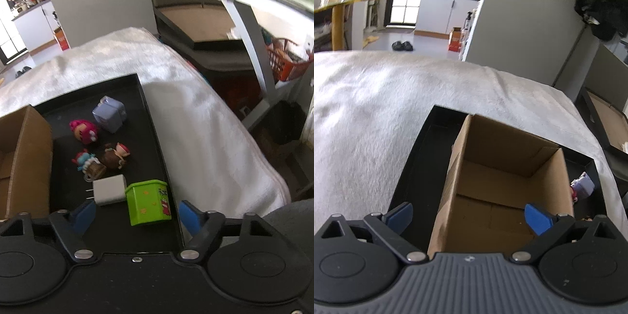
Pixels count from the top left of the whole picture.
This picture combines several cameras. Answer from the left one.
closer one? the green box at (x=149, y=203) / the purple cube at (x=109, y=116)
green box
To pick up the green box at (x=149, y=203), how wide is it across in inches? Number only.
1.9
What's the range from the camera to the black tray at (x=156, y=145) in inches? Number only.
10.4
